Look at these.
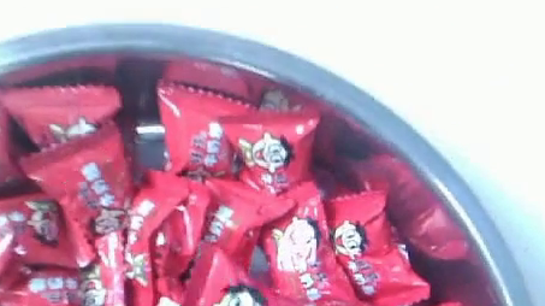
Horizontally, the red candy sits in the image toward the left.
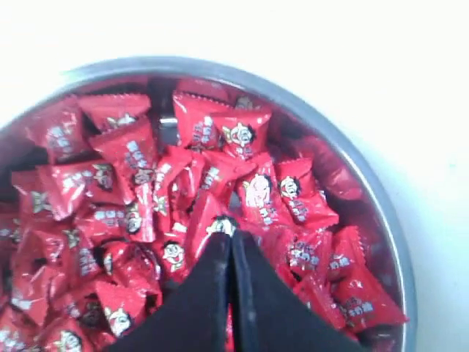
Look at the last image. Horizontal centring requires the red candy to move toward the right.
